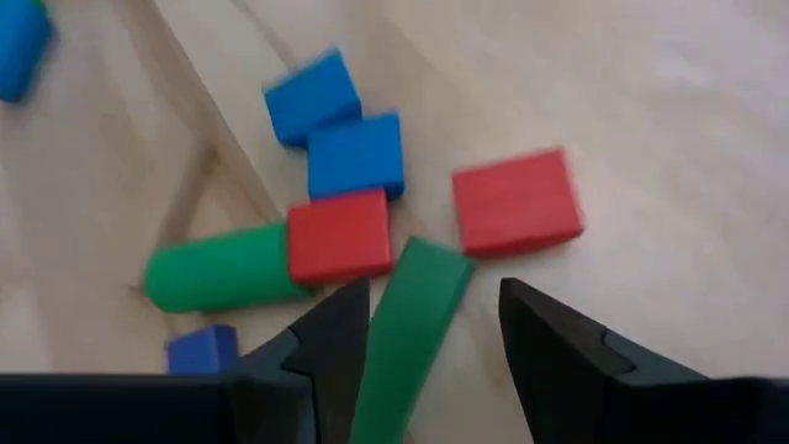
Seen from the camera, is the motion right or left when the hand shifts sideways from where the green bar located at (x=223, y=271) is to where the red block located at (x=519, y=215) is?
(A) left (B) right
Answer: (B)
If a laser dot intended for the green bar fell on the red block located at (x=519, y=215), would the dot be off to the right or left of where it should be?
(A) right (B) left
Answer: (A)
